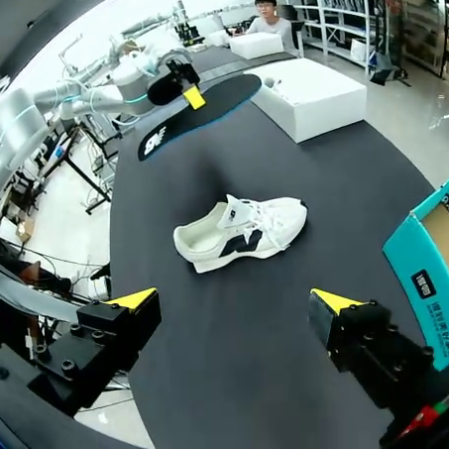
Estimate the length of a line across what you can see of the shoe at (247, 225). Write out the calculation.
True span ≈ 28.1 cm
Edge pixels: (174, 243), (307, 212)
Span in pixels = √((307 − 174)² + (243 − 212)²) = 137 px
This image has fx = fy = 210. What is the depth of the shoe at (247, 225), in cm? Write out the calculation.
Depth = focal length × true span ÷ span in pixels = 210 × 28.1 ÷ 137 = 43.1 cm
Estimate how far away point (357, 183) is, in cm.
48.1
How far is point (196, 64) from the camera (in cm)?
138.7
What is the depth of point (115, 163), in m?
1.77
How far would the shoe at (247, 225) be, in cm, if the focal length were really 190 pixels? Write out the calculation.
Depth = focal length × true span ÷ span in pixels = 190 × 28.1 ÷ 137 = 39.0 cm
